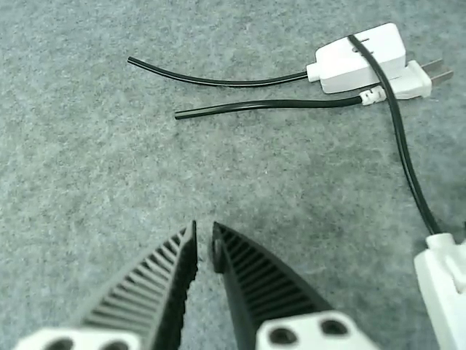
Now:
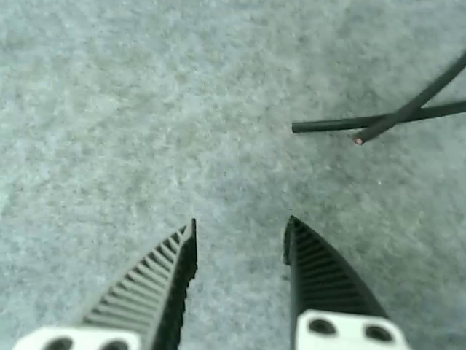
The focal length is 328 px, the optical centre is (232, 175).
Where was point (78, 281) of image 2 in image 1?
[24, 296]
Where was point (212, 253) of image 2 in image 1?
[139, 251]
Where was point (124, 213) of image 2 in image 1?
[65, 231]
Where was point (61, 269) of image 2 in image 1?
[10, 288]
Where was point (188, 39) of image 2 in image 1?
[115, 94]
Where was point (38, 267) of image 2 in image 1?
out of view
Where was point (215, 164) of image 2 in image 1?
[138, 181]
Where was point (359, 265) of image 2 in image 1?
[257, 238]
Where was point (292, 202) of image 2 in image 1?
[202, 199]
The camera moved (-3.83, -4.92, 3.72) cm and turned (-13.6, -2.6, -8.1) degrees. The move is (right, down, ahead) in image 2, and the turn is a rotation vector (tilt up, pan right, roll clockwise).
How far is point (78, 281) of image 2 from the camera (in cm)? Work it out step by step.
Same point in image 1: (24, 296)
Lens distortion: small
Without the rotation = (24, 296) rotated by (13.6, 2.6, 8.1) degrees = (45, 185)
Shift in y = 185 − 281 = -96 px
Pixels from centre = 185 − 175 = 10 px
Depth = (focal length × move down − pixels from centre × move ahead) / shift = (328 × (-4.92) − 10 × 3.72) / (-96) = (-1613.76 − 37.2) / (-96) = -1650.96 / (-96) = 17.2 cm
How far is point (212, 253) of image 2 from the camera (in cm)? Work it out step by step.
Same point in image 1: (139, 251)
Lens distortion: small
Without the rotation = (139, 251) rotated by (13.6, 2.6, 8.1) degrees = (153, 159)
Shift in y = 159 − 253 = -94 px
Pixels from centre = 159 − 175 = -16 px
Depth = (focal length × move down − pixels from centre × move ahead) / shift = (328 × (-4.92) − (-16) × 3.72) / (-94) = (-1613.76 − (-59.52)) / (-94) = -1554.24 / (-94) = 16.5 cm
